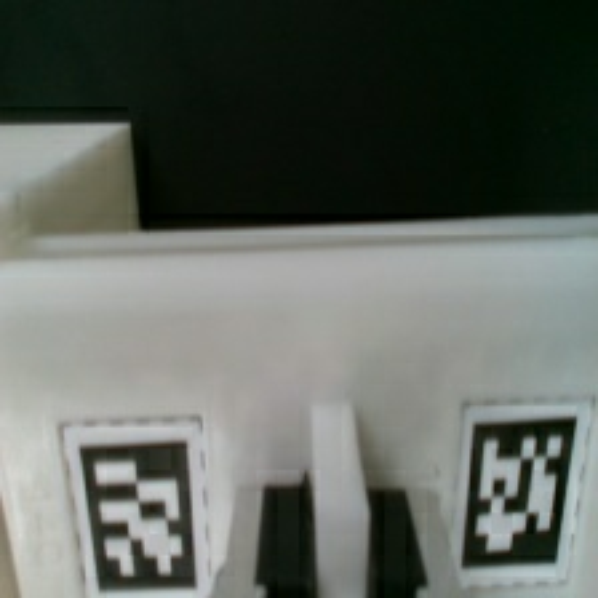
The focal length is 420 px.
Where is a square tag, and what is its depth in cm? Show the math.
Position in the image: (140, 489)
Endpoints: (76, 512), (207, 507)
Size in pixels = √((207 - 76)² + (512 - 507)²) = 131 px
True size ≈ 2.4 cm
Depth = focal length · true size / size in pixels = 420 · 2.4 / 131 = 7.7 cm
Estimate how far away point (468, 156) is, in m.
0.118
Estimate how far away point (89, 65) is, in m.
0.120
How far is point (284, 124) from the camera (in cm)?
12.0
